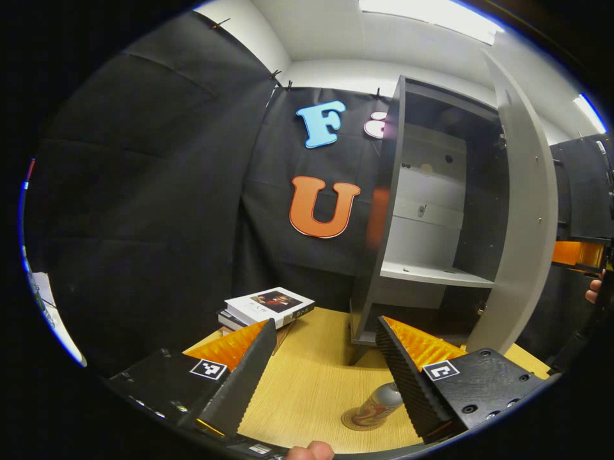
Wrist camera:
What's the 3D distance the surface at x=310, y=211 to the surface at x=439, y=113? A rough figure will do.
Approx. 67 centimetres.
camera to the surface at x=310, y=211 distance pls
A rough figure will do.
Approx. 87 centimetres.
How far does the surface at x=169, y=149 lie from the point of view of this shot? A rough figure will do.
Approx. 55 centimetres.
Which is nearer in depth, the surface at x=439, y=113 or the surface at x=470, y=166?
The surface at x=439, y=113.
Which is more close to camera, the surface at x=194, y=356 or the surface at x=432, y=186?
The surface at x=194, y=356.
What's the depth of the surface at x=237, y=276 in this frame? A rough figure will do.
Approx. 91 centimetres.
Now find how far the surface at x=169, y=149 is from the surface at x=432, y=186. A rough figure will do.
Approx. 95 centimetres.
